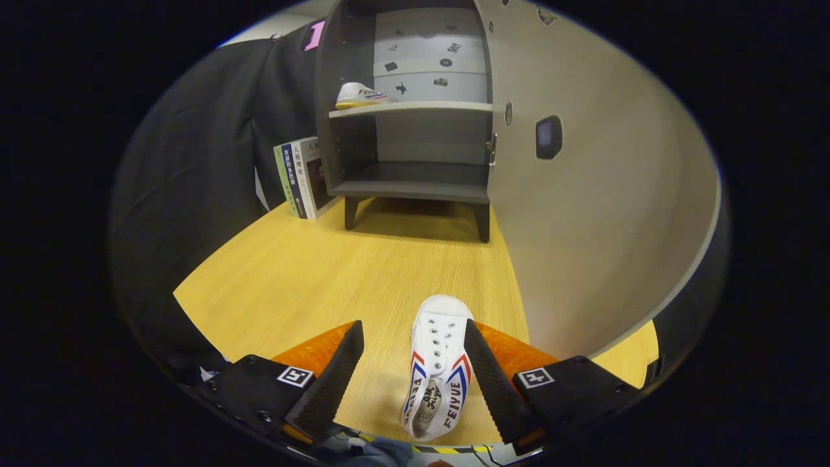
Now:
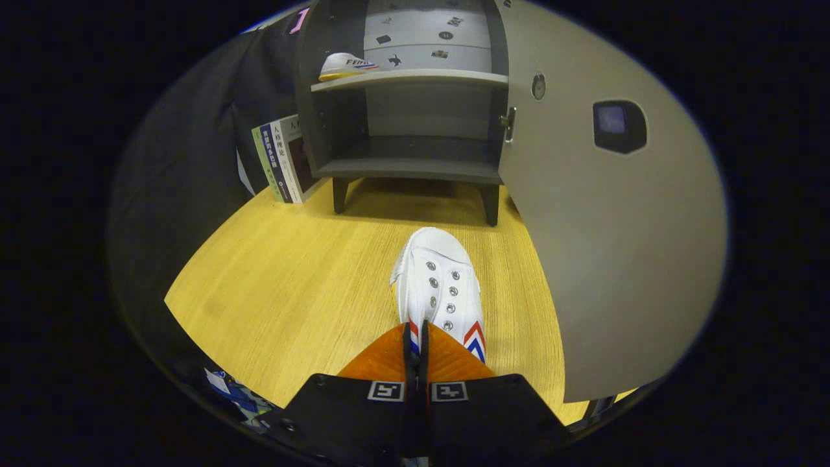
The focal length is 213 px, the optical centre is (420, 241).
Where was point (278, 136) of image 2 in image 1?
[298, 156]
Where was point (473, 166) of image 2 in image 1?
[468, 188]
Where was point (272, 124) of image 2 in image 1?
[293, 144]
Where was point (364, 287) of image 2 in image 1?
[366, 290]
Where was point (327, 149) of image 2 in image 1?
[341, 172]
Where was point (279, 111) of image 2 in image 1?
[297, 131]
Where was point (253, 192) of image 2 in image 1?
[267, 207]
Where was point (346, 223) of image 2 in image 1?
[354, 238]
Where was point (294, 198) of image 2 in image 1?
[309, 214]
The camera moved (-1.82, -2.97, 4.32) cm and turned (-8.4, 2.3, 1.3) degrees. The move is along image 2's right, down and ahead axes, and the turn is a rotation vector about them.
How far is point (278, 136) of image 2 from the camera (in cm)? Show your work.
Same point in image 1: (298, 156)
Lens distortion: too large to triangulate
Depth ≈ 32.9 cm
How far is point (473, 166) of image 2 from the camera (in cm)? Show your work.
Same point in image 1: (468, 188)
Lens distortion: too large to triangulate
Depth ≈ 34.1 cm
